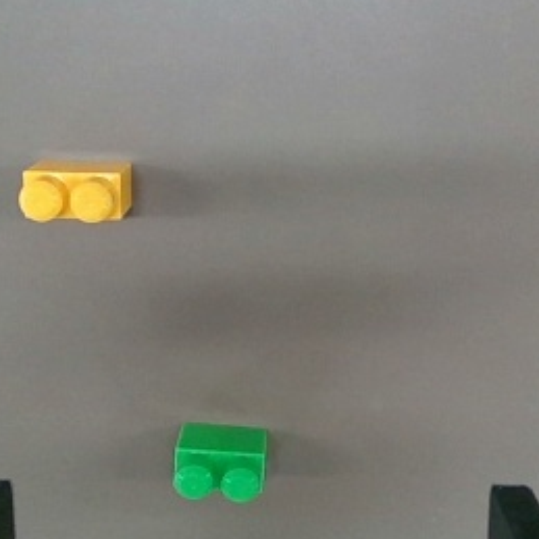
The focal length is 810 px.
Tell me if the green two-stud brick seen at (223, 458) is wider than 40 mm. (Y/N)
Y
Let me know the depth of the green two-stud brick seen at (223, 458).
562 mm
